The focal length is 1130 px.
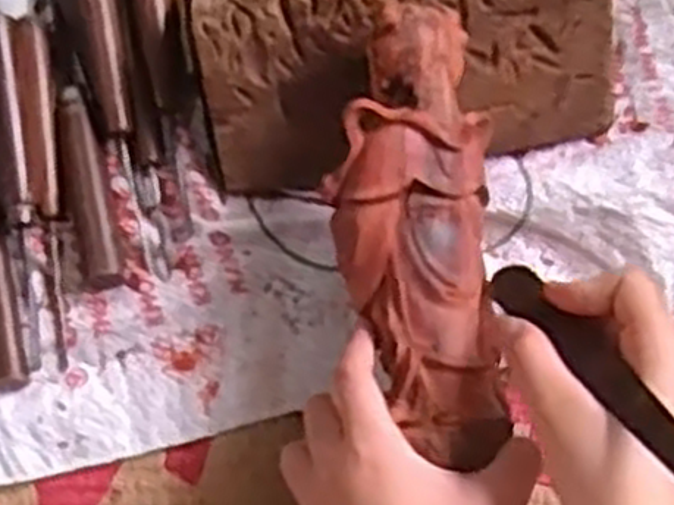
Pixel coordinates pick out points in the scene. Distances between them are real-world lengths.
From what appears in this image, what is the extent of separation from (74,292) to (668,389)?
1.027 feet

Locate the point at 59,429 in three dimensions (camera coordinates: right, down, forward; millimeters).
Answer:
(-139, 89, 571)

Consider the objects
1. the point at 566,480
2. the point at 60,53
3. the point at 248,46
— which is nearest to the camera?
the point at 566,480

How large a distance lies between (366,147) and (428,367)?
0.103 meters

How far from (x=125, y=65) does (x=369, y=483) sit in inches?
10.68

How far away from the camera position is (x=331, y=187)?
517mm

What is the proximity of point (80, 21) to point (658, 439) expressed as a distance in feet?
1.245

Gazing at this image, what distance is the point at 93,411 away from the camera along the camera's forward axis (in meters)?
0.574

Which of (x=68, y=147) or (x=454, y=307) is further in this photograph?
(x=68, y=147)

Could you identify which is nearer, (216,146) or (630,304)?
(630,304)

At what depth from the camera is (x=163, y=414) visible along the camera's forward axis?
0.573 metres

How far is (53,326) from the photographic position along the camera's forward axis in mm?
585

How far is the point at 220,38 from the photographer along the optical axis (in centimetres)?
55.7

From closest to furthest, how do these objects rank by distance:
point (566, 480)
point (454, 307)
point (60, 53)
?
1. point (566, 480)
2. point (454, 307)
3. point (60, 53)

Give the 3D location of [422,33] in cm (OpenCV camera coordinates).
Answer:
(3.9, -10.1, 52.0)

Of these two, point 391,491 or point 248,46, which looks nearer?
point 391,491

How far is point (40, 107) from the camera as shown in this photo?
59.7 centimetres

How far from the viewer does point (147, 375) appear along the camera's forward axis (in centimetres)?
57.9

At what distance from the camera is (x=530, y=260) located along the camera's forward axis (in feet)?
1.919

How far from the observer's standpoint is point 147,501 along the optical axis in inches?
22.22

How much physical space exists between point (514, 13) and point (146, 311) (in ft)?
0.784

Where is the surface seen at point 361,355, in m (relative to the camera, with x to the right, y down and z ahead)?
(0.011, 0.046, 0.499)
